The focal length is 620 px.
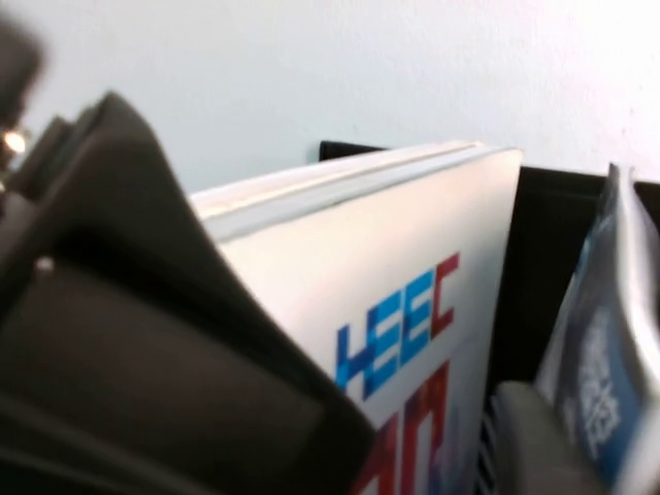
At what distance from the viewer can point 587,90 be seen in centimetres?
33.4

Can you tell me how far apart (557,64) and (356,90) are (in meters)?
0.111

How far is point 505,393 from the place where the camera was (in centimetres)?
10.8

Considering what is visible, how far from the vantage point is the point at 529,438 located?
9.0cm

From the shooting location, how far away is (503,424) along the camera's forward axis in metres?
0.097

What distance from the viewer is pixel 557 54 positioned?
336 millimetres

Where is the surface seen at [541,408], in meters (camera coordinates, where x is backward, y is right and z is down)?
(-0.099, 0.035, 0.024)

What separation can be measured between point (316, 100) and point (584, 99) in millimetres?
150

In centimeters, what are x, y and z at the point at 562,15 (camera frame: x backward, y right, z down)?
(-33.1, 12.7, -12.6)

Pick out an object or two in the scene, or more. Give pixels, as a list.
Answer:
- book (607, 350)

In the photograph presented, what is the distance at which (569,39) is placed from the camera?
1.090 feet

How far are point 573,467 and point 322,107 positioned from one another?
1.043 ft

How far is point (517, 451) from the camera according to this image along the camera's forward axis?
8.7cm

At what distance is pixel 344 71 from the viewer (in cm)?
37.0
